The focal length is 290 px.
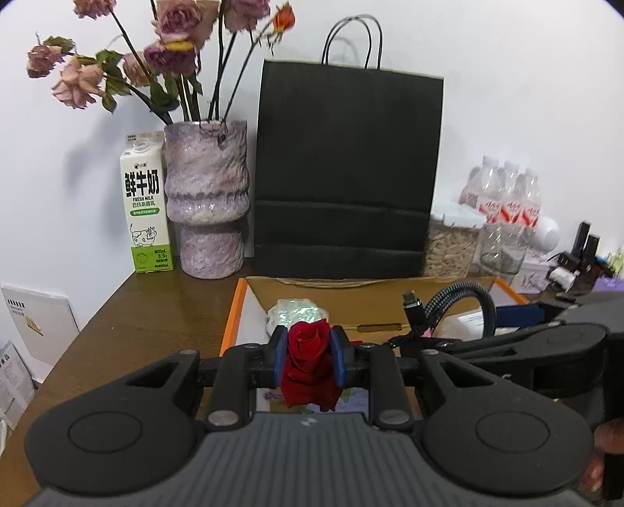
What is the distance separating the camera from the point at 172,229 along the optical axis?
0.451 m

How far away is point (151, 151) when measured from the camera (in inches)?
15.07

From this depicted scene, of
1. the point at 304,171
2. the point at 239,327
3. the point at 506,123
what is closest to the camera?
the point at 239,327

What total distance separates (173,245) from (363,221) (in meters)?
0.317

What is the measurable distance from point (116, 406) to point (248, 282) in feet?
0.855

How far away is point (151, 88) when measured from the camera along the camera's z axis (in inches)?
12.14

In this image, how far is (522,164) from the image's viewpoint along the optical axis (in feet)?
1.559

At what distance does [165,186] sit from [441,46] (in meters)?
0.540

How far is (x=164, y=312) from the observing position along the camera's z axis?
359 mm

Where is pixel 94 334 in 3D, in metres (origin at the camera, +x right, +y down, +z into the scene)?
(-0.281, 0.096, 0.297)

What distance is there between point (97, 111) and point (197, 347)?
0.523 m

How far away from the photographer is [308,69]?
0.331 m

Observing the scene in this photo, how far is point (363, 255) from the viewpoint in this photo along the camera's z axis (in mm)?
432

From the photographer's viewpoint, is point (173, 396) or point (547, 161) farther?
point (547, 161)

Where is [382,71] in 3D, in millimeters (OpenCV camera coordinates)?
(100, -259, 329)

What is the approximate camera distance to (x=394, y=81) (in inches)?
13.05

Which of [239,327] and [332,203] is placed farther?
[332,203]
